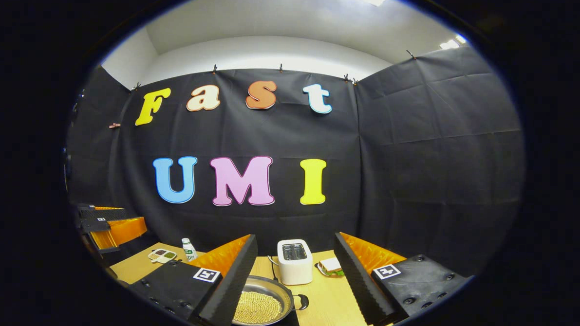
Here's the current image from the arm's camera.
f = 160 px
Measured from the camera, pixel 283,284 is 428 mm away.
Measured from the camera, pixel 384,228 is 783 mm away.
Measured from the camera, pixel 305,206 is 933 mm away.
